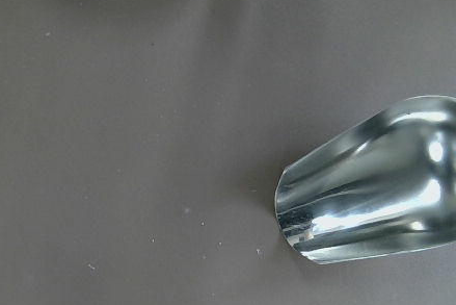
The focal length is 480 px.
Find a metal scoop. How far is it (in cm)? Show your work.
Location: (389, 182)
Opposite edges: (405, 100), (428, 248)
Size in the image = sqrt((428 - 405)^2 + (248 - 100)^2) = 150 px
Real size: about 10.0 cm
Distance from the camera = focal length * real size / size in the image = 480 * 10.0 / 150 = 32.0 cm
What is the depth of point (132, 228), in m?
0.343
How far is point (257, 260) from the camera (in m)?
0.341
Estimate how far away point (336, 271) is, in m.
0.341
